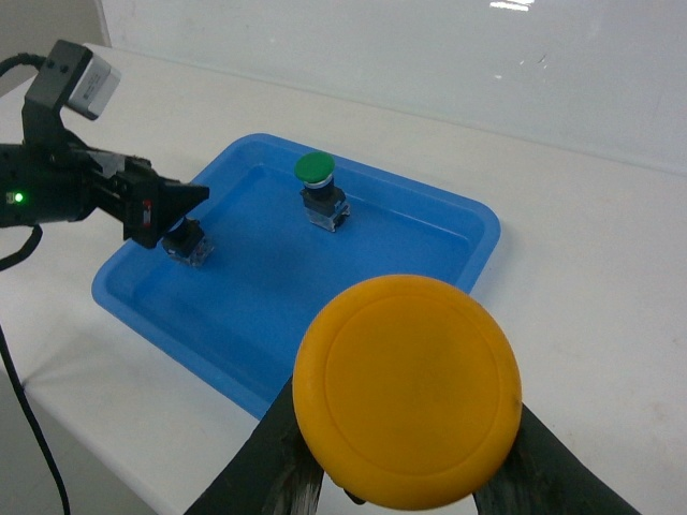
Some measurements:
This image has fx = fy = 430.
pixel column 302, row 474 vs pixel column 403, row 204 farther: pixel column 403, row 204
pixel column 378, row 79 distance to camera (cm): 55.4
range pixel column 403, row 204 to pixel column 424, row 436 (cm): 37.6
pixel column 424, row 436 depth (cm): 6.7
